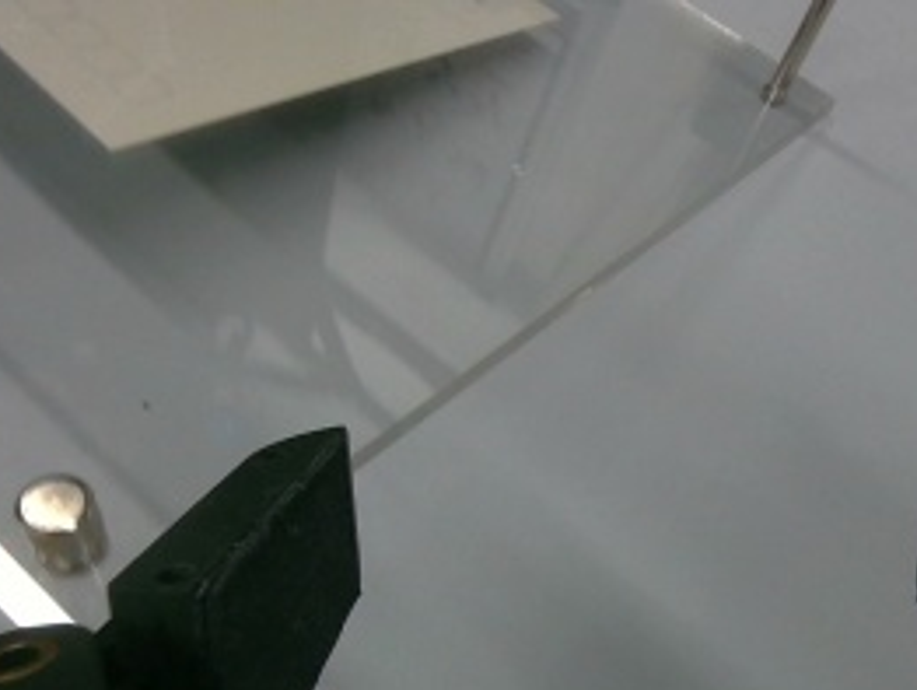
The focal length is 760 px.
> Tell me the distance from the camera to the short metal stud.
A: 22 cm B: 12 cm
B
